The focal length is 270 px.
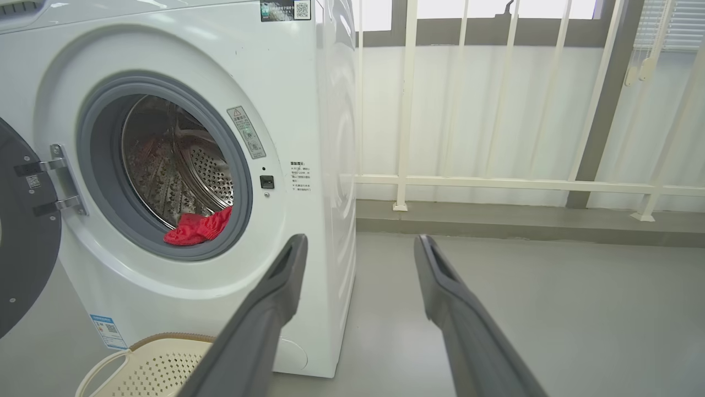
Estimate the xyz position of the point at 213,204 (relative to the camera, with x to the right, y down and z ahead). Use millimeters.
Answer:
(-418, 26, 828)

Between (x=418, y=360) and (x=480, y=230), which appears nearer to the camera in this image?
(x=418, y=360)

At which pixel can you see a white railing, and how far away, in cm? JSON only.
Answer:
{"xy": [495, 181], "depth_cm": 120.1}

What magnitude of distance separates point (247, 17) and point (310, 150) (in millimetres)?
187

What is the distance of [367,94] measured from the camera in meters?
1.17

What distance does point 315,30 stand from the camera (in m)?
0.34

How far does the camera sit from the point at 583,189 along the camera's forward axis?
1.20m

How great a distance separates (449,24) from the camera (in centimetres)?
105.9

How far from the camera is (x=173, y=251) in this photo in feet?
1.72

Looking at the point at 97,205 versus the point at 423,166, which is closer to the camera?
the point at 97,205

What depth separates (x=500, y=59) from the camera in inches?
42.68

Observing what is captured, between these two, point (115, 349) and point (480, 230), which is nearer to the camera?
point (115, 349)

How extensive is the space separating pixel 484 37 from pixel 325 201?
1.07 metres

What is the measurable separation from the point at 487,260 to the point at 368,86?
0.86m

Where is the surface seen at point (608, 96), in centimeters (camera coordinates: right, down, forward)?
(108.3, -41.8, 107.6)

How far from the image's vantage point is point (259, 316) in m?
0.07

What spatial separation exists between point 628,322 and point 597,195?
31.26 inches

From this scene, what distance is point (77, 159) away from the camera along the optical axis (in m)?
0.47
